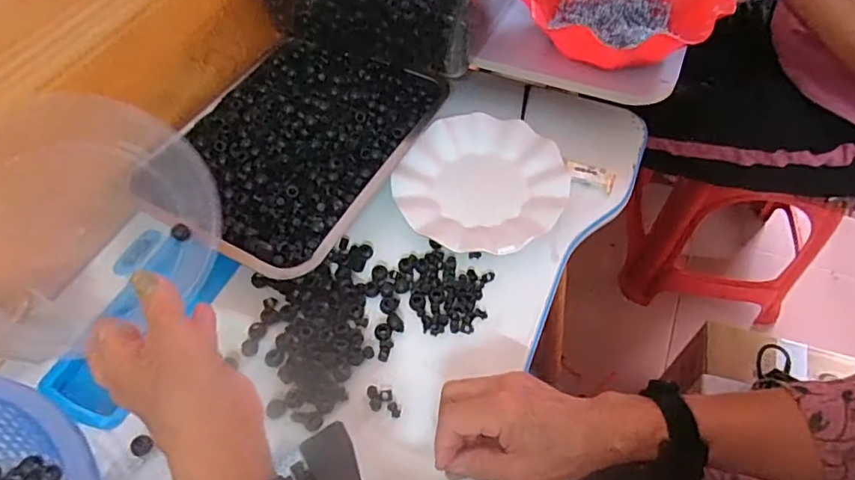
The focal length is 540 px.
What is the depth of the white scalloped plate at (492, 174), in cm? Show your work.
Endpoints: (390, 183), (571, 183)
Physical span ~ 19.4 cm
Apparent span = 571 - 390 = 181 px
Depth = focal length * physical span / apparent span = 540 * 19.4 / 181 = 57.9 cm
